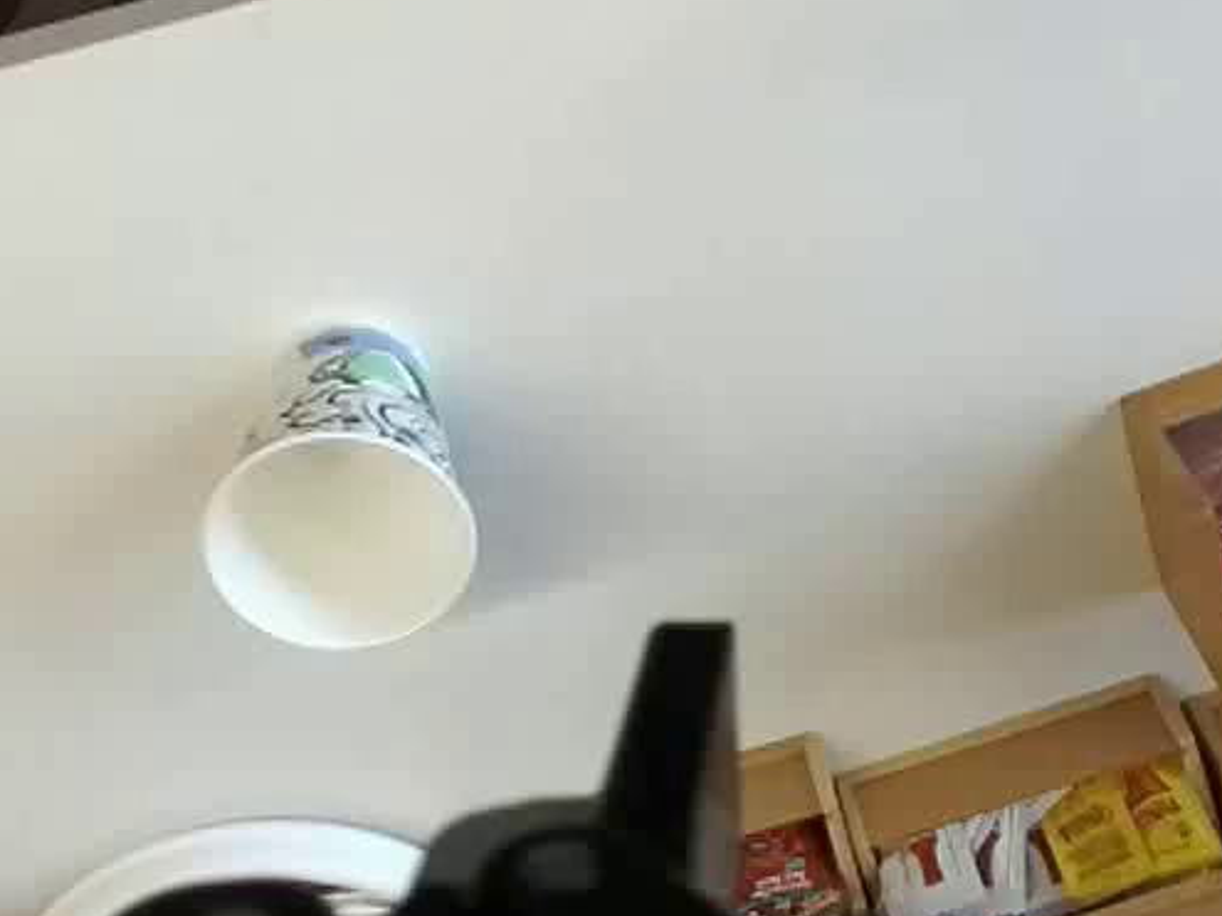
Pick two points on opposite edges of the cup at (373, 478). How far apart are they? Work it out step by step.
Actual size ~ 10.1 cm
Endpoints: (283, 637), (426, 386)
Size in pixels = sqrt((426 - 283)**2 + (637 - 386)**2) = 289 px
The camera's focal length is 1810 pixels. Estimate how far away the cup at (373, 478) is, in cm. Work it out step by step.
Distance = focal length * actual size / size in pixels = 1810 * 10.1 / 289 = 63.3 cm
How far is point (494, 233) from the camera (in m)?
0.69
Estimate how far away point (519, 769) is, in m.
0.83
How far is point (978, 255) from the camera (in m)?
0.73
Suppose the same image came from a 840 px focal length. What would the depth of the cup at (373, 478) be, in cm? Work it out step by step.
Distance = focal length * actual size / size in pixels = 840 * 10.1 / 289 = 29.4 cm
